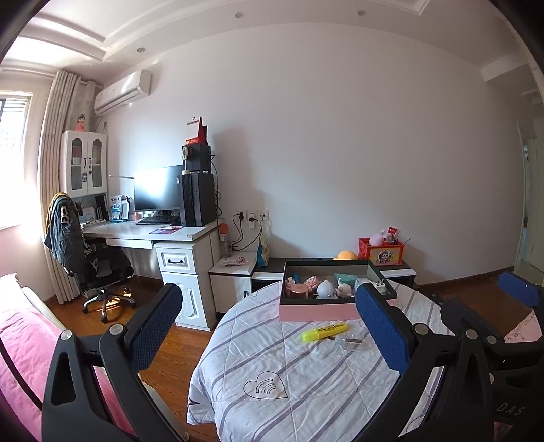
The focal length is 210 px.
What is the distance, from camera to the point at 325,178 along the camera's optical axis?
153.3 cm

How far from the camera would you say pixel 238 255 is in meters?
1.626

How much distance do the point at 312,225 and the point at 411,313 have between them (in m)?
1.238

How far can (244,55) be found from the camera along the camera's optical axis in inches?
56.21

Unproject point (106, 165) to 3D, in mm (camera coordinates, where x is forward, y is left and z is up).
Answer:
(1814, 1853, 669)

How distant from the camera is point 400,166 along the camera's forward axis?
1.422 meters

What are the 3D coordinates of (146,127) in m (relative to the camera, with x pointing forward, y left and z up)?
(1.669, 1.196, 0.951)

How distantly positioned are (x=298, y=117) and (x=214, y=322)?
1.691 metres

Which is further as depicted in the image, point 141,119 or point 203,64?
point 141,119

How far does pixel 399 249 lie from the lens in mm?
1325

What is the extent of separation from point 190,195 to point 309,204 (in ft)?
2.887

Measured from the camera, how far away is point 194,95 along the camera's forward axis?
1553mm

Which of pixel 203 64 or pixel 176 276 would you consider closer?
pixel 176 276

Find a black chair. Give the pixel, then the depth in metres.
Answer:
(98, 268), 1.281 metres

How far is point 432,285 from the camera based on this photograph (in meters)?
1.524

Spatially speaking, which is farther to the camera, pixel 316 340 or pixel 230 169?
pixel 230 169

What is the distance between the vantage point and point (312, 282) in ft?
1.730

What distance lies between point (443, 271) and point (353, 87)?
1930 mm
